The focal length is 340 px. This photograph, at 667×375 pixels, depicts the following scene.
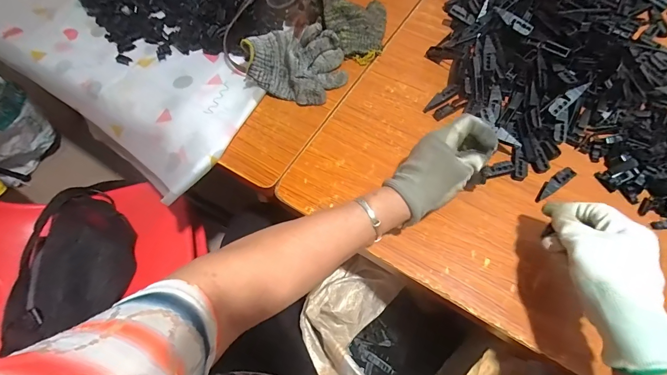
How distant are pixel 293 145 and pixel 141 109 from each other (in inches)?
9.72

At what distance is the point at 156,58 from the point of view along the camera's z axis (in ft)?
1.882

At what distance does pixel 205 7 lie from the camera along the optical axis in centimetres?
59.3

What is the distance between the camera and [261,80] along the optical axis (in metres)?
0.503

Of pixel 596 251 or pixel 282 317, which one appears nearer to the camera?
pixel 596 251

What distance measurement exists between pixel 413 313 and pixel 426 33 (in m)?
0.555

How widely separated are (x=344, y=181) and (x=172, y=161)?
0.835 feet

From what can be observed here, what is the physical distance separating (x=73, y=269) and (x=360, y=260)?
1.441 feet

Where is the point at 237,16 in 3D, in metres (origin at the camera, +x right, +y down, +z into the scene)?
(-0.159, -0.283, 0.555)

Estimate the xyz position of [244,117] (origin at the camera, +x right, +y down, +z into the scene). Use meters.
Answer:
(-0.134, -0.105, 0.502)

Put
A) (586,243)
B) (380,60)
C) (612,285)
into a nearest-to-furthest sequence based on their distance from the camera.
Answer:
(612,285) → (586,243) → (380,60)

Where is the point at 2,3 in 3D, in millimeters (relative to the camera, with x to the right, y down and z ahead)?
(-625, -348, 635)

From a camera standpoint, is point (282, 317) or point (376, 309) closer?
point (282, 317)

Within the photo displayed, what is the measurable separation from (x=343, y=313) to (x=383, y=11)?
1.693ft

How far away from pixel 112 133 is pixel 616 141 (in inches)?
29.55

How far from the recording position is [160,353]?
0.206 metres

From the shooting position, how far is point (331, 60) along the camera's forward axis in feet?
1.739

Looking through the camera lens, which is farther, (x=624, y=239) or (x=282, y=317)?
(x=282, y=317)

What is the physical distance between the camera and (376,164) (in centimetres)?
46.7

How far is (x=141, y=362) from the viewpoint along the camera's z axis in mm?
195

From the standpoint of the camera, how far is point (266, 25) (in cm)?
57.2

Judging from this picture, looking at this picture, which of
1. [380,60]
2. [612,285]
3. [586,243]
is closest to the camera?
[612,285]

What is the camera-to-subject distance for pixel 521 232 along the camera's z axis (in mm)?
411
